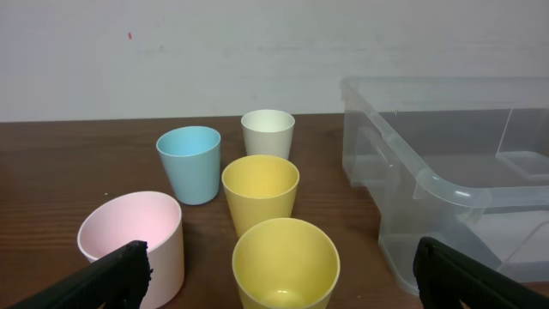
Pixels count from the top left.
What's the distance between the gripper's fingertips and the light blue cup at 187,146? I need it in centimetres. -> 29.5 cm
How far should the end effector advance along its axis to be level with the yellow cup at 260,177? I need it in centimetres. -> 20.3 cm
What is the lateral distance, with direction, from the gripper tips to the pink cup at 140,217? I need it in centimetres. -> 12.7 cm to the left
